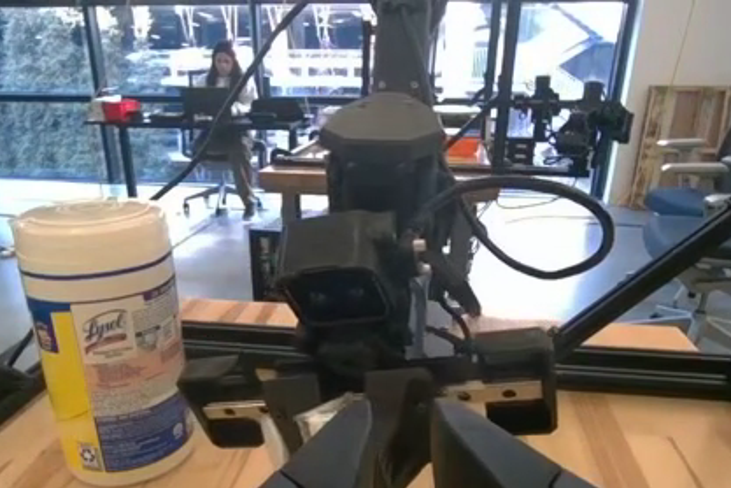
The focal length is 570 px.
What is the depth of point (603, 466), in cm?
48.9
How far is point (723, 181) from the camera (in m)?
2.494
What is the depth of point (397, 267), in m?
0.259
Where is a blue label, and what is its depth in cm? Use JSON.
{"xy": [142, 436], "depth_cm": 44.9}
